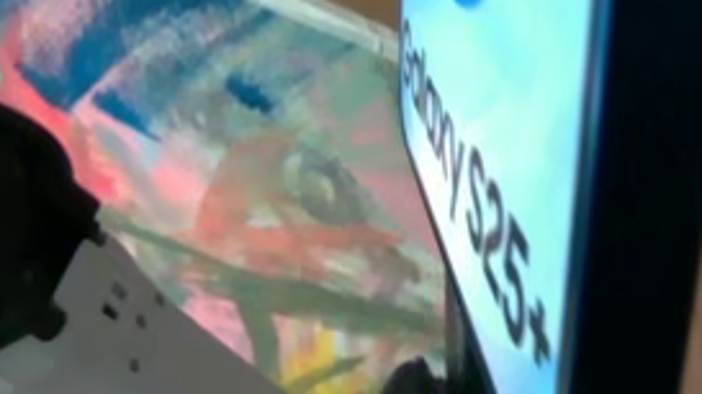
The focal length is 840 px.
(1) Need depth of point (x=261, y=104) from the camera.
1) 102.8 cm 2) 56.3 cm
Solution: 1
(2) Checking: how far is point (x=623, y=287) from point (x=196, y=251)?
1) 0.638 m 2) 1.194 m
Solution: 2
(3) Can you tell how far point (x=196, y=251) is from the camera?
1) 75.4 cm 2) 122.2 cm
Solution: 2
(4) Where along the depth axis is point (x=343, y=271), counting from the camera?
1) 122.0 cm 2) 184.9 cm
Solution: 1
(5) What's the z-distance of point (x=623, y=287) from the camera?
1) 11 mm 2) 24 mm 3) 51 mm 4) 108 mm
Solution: 3
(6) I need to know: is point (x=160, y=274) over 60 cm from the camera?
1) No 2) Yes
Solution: 2
